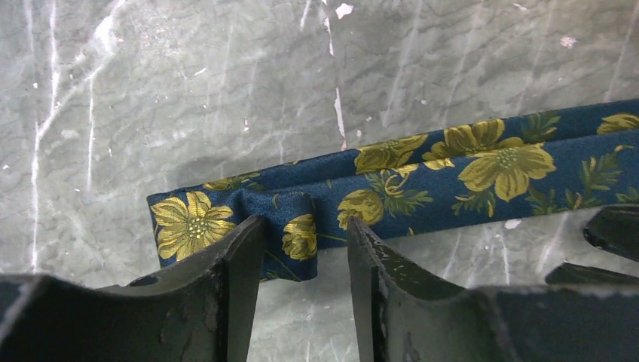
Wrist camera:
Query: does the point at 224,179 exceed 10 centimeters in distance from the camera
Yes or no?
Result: Yes.
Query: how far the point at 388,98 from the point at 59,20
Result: Straight line: 17.2 centimeters.
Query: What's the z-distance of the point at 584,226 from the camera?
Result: Close to 17.4 centimeters.
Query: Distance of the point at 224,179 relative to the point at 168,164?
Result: About 3.2 centimeters.
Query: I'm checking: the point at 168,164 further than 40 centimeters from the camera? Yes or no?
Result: No.
